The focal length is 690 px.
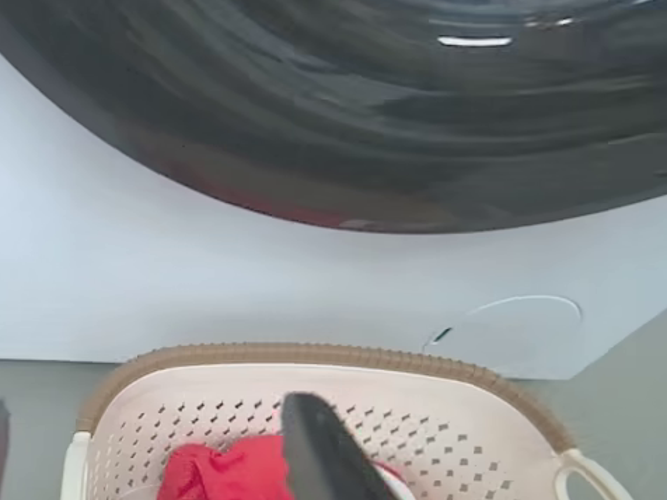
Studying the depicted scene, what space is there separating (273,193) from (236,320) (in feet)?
0.523

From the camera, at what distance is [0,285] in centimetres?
40.0

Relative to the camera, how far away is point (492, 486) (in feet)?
1.552

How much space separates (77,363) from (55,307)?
8.0 centimetres

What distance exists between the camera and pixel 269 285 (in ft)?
1.499

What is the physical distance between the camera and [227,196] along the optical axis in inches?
13.53

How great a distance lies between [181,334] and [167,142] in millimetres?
203

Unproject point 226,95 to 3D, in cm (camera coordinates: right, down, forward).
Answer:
(-4.8, -6.9, 31.0)

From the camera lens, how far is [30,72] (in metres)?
0.272

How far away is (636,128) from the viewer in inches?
14.08

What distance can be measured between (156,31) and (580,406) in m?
0.517

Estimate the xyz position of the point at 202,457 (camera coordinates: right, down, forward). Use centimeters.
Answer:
(-8.0, 13.0, 41.7)

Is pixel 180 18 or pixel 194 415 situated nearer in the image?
pixel 180 18

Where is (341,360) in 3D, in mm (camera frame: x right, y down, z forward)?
(4, 69, 438)

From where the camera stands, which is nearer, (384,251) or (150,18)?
(150,18)

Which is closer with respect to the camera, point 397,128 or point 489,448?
point 397,128

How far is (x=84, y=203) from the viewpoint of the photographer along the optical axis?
1.196ft

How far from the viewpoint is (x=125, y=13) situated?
27.4cm

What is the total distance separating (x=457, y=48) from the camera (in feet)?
1.107

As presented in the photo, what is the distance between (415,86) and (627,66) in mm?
90

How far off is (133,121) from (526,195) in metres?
0.197
